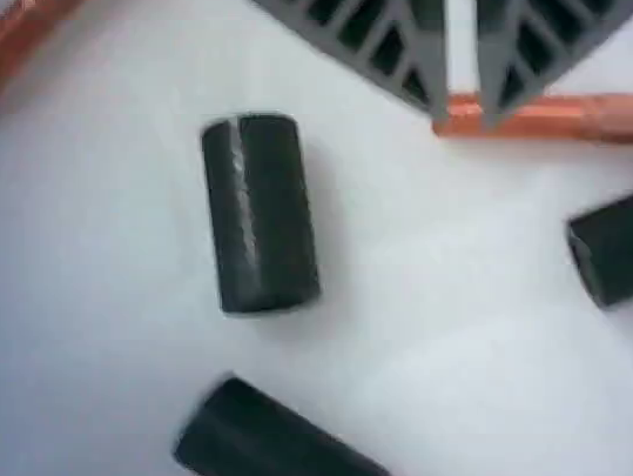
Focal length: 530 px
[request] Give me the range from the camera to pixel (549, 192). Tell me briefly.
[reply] Roughly 22.7 centimeters from the viewpoint.
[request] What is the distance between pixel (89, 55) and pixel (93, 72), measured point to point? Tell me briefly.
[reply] 0.7 centimeters or so.
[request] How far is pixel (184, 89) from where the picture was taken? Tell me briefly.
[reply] The depth is 21.8 centimeters.
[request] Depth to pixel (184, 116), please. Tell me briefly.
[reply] Approximately 21.9 centimeters.
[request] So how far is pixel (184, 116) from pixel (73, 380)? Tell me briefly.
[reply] I get 12.4 centimeters.
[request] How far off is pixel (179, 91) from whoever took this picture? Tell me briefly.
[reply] The depth is 21.8 centimeters.
